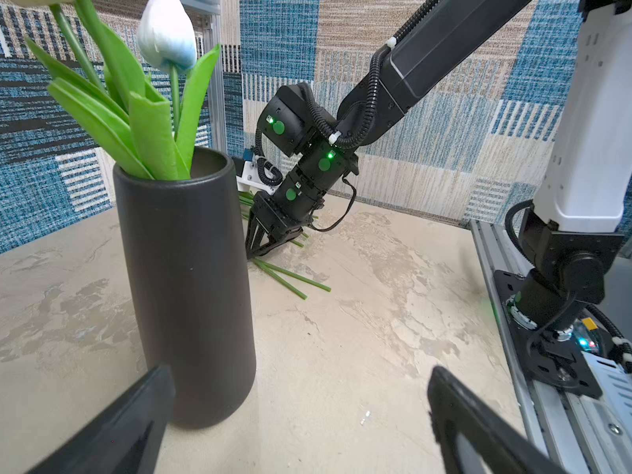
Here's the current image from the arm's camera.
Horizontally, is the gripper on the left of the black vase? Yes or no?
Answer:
no
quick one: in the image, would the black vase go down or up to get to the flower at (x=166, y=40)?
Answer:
up
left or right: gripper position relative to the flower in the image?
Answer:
right
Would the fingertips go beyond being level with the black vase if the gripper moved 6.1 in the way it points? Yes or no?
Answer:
yes
